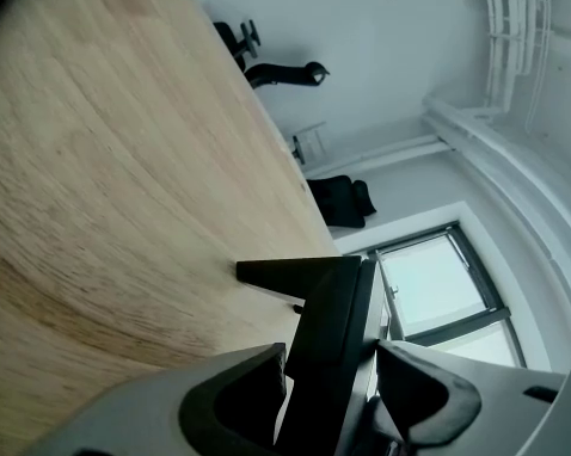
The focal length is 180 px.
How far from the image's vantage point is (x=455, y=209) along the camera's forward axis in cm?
116.6

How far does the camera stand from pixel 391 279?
1363 millimetres

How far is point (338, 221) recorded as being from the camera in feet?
4.611

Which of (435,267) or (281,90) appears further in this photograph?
(281,90)

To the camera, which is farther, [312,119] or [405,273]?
[312,119]

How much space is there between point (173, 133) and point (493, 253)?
174.4 cm

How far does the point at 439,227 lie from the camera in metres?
1.326

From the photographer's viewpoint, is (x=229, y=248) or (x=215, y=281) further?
(x=229, y=248)

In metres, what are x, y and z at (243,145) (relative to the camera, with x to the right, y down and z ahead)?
(-0.056, -0.105, 0.229)

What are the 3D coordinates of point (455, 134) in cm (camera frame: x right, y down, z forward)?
(153.0, -98.0, 118.3)

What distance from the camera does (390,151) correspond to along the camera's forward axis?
1.584 metres

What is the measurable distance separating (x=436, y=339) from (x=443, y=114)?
2.026 meters

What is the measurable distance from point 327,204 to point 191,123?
53.63 inches

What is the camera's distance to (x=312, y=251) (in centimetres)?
34.3

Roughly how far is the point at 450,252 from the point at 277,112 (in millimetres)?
2127

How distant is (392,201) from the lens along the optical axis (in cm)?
147.0

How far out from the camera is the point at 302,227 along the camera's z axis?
339mm
